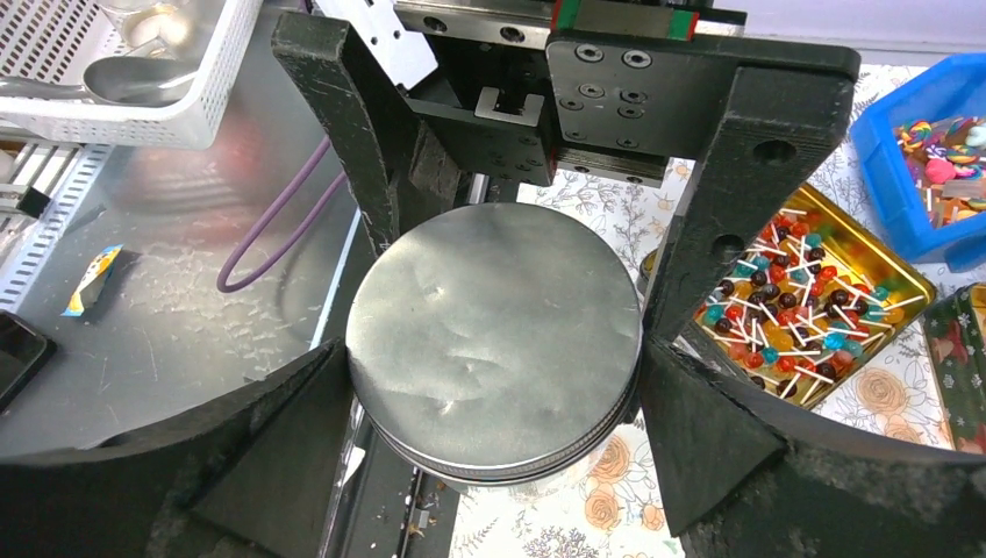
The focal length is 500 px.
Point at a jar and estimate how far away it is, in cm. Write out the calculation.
Location: (494, 326)
Opposite edges: (348, 327), (635, 368)
Size in the image = √((635 - 348)² + (368 - 327)²) = 290 px
Real size ≈ 7.9 cm
Depth = focal length × real size / size in the image = 500 × 7.9 / 290 = 13.6 cm
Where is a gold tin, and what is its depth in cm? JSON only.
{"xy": [854, 247], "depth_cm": 44.0}
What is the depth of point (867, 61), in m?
0.57
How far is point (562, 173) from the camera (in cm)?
53.6
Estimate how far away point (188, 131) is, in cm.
52.8
